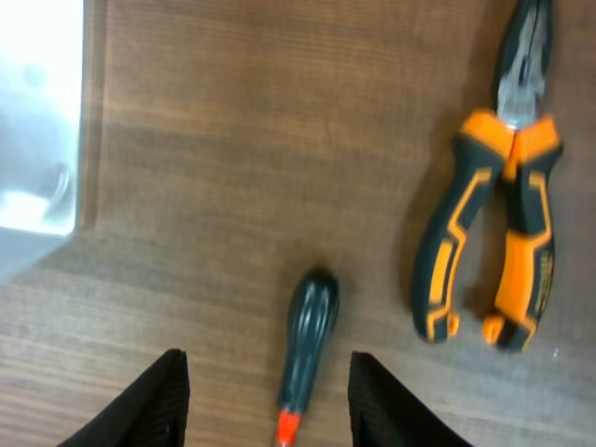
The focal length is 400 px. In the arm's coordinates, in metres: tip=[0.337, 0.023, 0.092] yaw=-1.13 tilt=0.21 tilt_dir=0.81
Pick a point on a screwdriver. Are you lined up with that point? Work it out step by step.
Screwdriver: at (316, 297)
Going straight down, the gripper lands at: (287, 243)
Error right in the picture: about 0.014 m
Error up in the picture: about -0.019 m
Picture right, in the arm's axes = (cos(yaw), sin(yaw)) = (cos(-1.13), sin(-1.13)) = (0.427, -0.904)
Picture up, in the arm's axes = (-sin(yaw), cos(yaw)) = (0.904, 0.427)
Move = error right * picture right + error up * picture up = 0.014 * (0.427, -0.904) + (-0.019) * (0.904, 0.427) = (-0.011, -0.021) m
New position = tip + move = (0.337, 0.023) + (-0.011, -0.021) = (0.326, 0.002) m
Distance to move = sqrt((-0.011)^2 + (-0.021)^2) = 0.024 m
Lined up (within 0.02 m)? 0.024 >= 0.02, so no
